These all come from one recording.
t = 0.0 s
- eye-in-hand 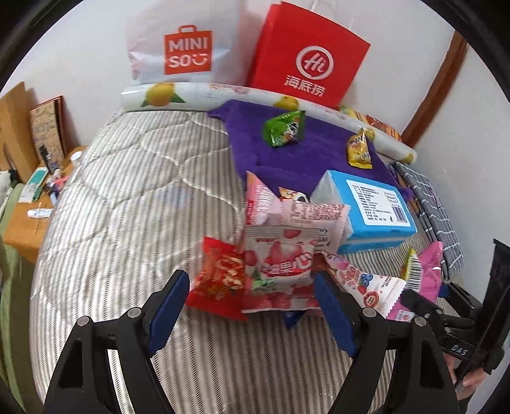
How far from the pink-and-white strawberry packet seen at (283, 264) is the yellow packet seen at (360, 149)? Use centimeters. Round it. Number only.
34
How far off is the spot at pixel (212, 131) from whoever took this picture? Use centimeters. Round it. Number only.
30
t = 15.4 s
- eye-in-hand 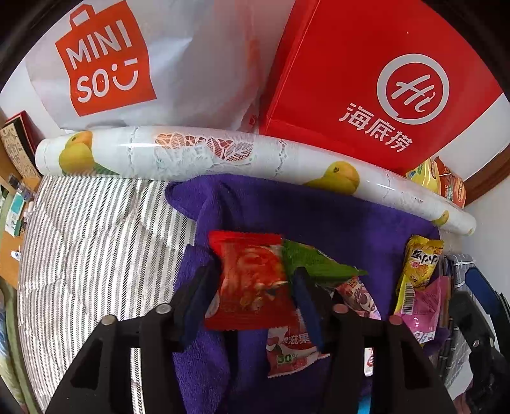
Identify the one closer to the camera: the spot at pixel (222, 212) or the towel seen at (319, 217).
spot at pixel (222, 212)
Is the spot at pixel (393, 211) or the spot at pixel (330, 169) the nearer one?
spot at pixel (330, 169)
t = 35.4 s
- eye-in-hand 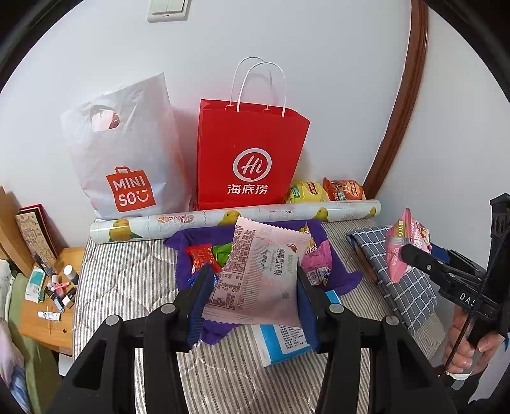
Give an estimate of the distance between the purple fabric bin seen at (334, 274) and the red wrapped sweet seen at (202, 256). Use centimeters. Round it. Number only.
29
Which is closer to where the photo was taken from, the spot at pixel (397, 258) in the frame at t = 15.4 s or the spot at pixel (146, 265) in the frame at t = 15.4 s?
spot at pixel (146, 265) in the frame at t = 15.4 s
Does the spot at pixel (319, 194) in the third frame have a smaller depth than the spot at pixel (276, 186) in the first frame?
no
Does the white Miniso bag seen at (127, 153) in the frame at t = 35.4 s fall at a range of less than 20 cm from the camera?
no
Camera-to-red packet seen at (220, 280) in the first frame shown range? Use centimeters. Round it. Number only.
15
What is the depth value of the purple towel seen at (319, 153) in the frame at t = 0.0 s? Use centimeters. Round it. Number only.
35
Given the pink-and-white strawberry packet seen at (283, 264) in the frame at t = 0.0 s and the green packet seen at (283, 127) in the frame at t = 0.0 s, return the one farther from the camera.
green packet
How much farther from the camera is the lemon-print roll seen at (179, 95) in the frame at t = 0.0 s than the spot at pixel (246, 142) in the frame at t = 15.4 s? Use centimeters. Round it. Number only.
14
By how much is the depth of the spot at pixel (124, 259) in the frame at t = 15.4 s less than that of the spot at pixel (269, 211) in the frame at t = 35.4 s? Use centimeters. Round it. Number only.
31
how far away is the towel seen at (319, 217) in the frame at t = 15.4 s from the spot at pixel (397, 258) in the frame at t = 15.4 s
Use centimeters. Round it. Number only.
14
